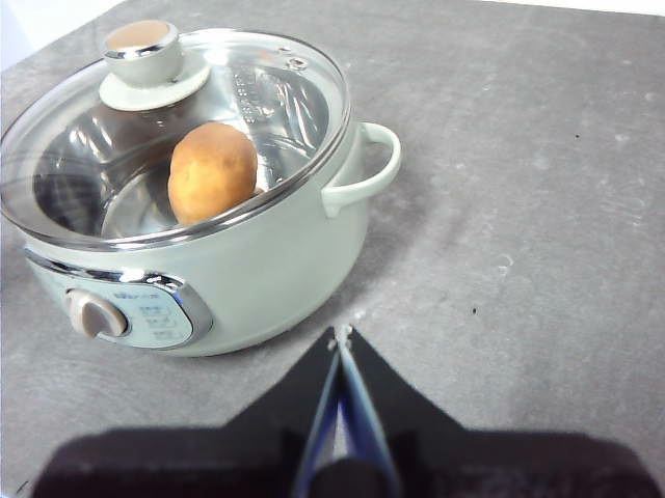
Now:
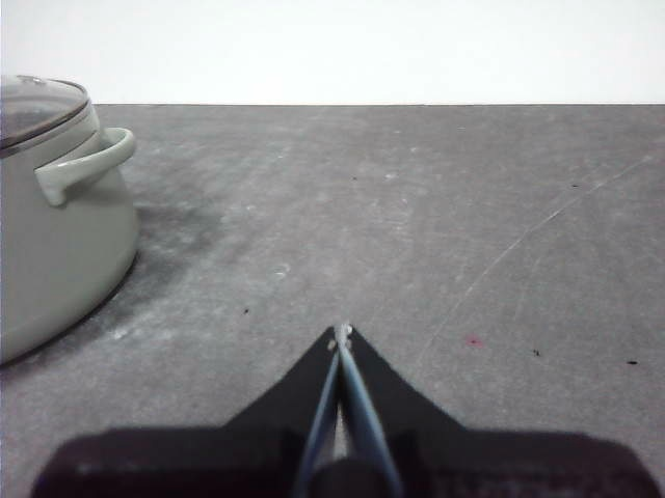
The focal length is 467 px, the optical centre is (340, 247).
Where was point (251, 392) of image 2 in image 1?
[493, 411]
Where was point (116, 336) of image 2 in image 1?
[357, 316]
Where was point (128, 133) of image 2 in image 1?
[394, 140]
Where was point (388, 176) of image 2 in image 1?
[618, 139]
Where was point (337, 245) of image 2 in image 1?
[563, 238]
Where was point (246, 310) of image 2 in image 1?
[474, 310]
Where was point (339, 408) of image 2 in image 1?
on the gripper
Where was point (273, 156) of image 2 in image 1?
[476, 87]
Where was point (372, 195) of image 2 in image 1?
[601, 167]
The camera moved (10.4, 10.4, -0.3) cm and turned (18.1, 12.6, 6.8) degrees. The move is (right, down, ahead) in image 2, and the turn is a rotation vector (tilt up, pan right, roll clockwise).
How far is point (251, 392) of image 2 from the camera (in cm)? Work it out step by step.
Match in image 1: (493, 411)
Lens distortion: small
Corrected for the turn = (493, 411) rotated by (-18.1, -12.6, -6.8) degrees = (431, 572)
Disparity in x = 431 - 251 = 180 px
Pixels from centre = 431 - 340 = 91 px
Depth = (focal length * move right - pixels from centre * move ahead) / disparity = (467 * 10.4 - 91 * (-0.3)) / 180 = (4856.8 - (-27.3)) / 180 = 4884.1 / 180 = 27.1 cm
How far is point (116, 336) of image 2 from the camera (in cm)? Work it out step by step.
Match in image 1: (357, 316)
Lens distortion: small
Corrected for the turn = (357, 316) rotated by (-18.1, -12.6, -6.8) degrees = (268, 486)
Disparity in x = 268 - 116 = 152 px
Pixels from centre = 268 - 340 = -72 px
Depth = (focal length * move right - pixels from centre * move ahead) / disparity = (467 * 10.4 - (-72) * (-0.3)) / 152 = (4856.8 - 21.6) / 152 = 4835.2 / 152 = 31.8 cm
